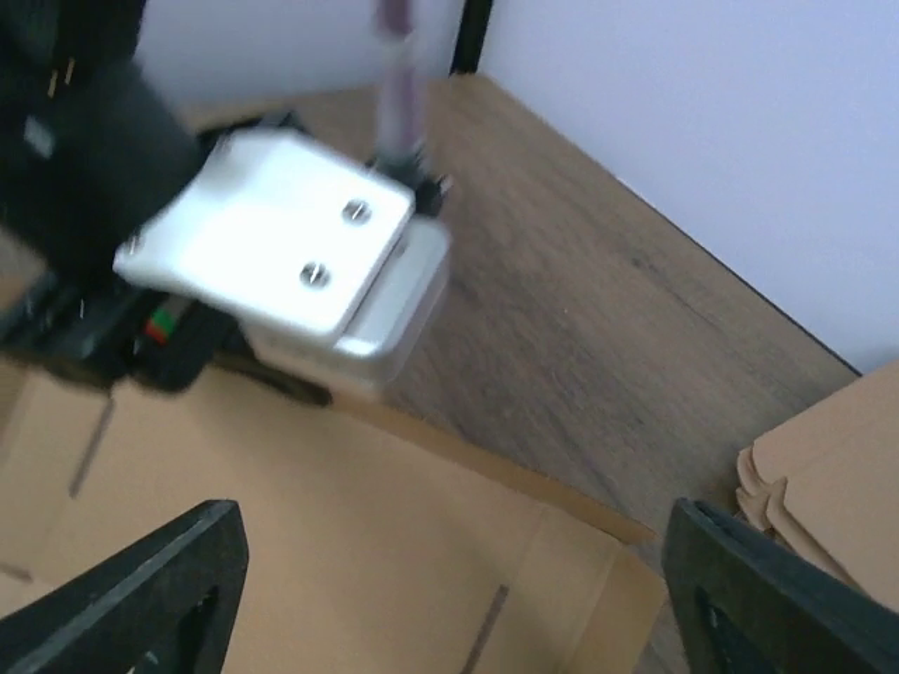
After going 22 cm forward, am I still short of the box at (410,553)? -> Nope.
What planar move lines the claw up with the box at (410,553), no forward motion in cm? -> Left: 1.9 cm, down: 11.7 cm.
